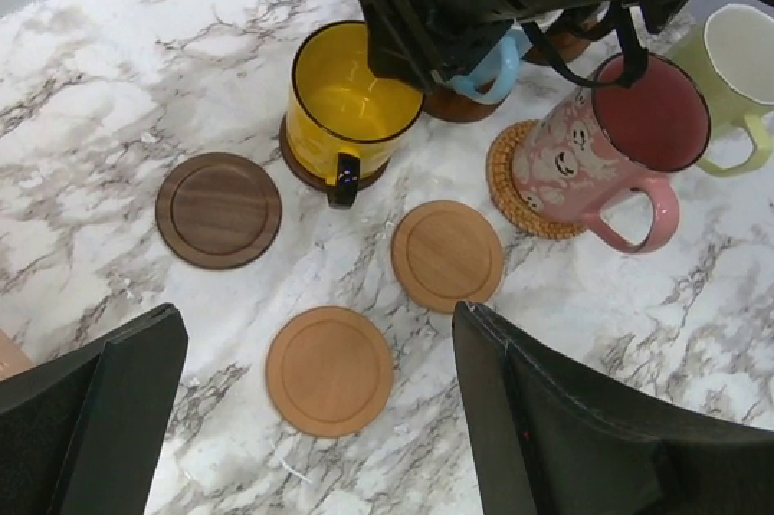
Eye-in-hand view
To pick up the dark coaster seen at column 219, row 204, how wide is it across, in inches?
Close to 3.5 inches.
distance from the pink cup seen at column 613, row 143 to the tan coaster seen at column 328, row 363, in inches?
The distance is about 9.3 inches.
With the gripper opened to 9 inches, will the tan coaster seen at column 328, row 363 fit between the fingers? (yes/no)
yes
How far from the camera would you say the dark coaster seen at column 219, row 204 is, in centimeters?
41.2 centimeters from the camera.
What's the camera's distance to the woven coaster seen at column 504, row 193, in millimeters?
Depth: 461 millimeters.
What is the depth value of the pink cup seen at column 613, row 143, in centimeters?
Close to 35.1 centimeters.
